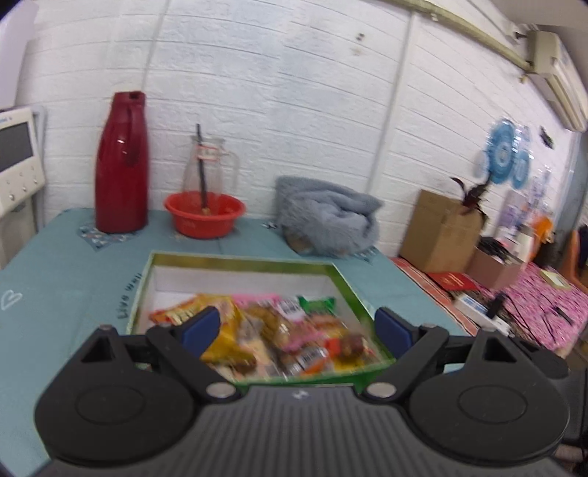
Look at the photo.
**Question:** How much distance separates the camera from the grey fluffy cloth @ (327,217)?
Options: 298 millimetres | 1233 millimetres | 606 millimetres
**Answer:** 606 millimetres

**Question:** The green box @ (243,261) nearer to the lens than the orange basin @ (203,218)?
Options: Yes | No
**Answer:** Yes

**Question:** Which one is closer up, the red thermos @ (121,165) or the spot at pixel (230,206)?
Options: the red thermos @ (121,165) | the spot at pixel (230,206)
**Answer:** the red thermos @ (121,165)

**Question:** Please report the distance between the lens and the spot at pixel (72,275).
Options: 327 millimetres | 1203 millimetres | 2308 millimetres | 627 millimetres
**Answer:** 327 millimetres

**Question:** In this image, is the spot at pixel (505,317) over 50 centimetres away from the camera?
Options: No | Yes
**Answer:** Yes

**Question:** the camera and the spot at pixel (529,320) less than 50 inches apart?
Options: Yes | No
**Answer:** Yes

